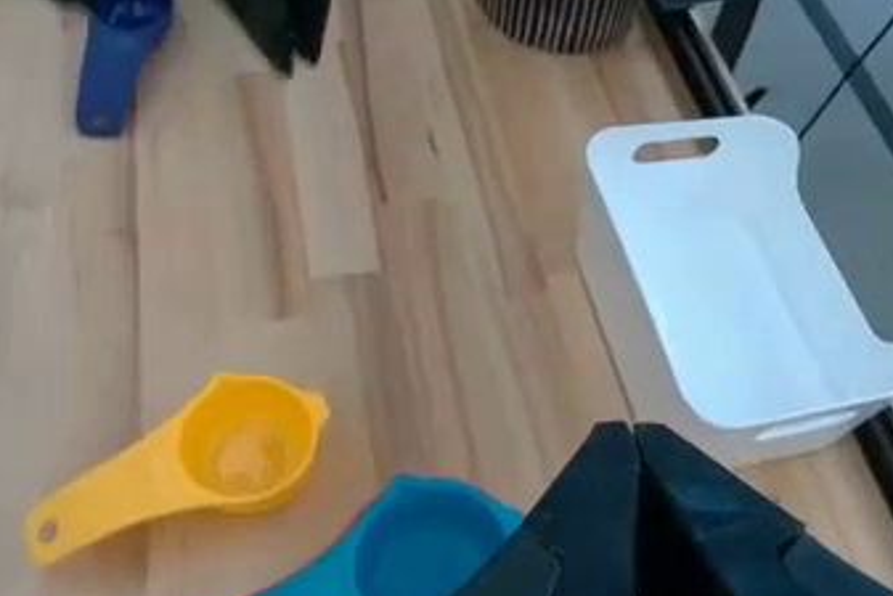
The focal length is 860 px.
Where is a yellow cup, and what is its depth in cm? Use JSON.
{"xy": [226, 456], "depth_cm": 42.2}
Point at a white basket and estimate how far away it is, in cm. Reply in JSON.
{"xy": [756, 364], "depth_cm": 52.1}
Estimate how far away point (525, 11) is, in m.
0.628
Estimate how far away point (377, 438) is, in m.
0.457
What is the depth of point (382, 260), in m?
0.520
